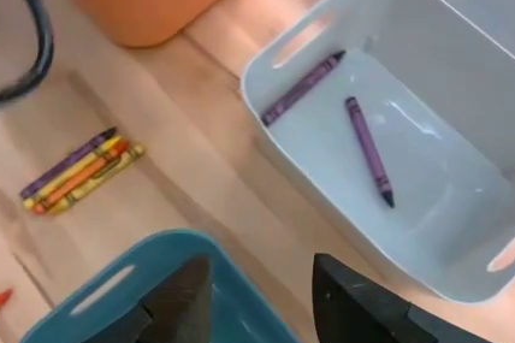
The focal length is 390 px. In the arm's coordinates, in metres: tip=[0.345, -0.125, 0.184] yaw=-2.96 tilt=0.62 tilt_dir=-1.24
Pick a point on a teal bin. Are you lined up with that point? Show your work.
Teal bin: at (90, 311)
Spot straight below the gripper: (273, 300)
Gap right in the image ≈ -0.113 m
Gap up in the image ≈ -0.010 m
Image right, in the arm's axes = (cos(yaw), sin(yaw)) = (cos(-2.96), sin(-2.96)) = (-0.984, -0.181)
Image up, in the arm's axes = (-sin(yaw), cos(yaw)) = (0.181, -0.984)
Move = gap right × image right + gap up × image up = -0.113 × (-0.984, -0.181) + (-0.010) × (0.181, -0.984) = (0.109, 0.030) m
New position = tip + move = (0.345, -0.125) + (0.109, 0.030) = (0.454, -0.095) m
Length of the move = √(0.109² + 0.030²) = 0.113 m
Lined up (within 0.02 m)? 0.113 ≥ 0.02, so no
